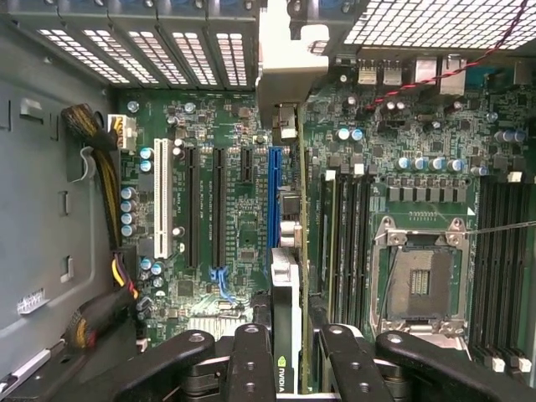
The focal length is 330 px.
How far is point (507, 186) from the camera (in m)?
0.249
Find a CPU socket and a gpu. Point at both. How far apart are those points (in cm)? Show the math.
CPU socket: at (423, 280), depth ~ 25.7 cm
Gpu: at (286, 293), depth ~ 13.1 cm
Gap across the image ~ 11.7 cm
Depth gap = 25.7 - 13.1 = 12.6 cm
Distance = sqrt(gap across the image**2 + depth gap**2) = sqrt(11.7**2 + 12.6**2) = 17.2 cm
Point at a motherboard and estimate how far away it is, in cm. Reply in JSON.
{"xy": [227, 243], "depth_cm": 25.1}
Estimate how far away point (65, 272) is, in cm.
19.2
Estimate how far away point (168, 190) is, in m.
0.238
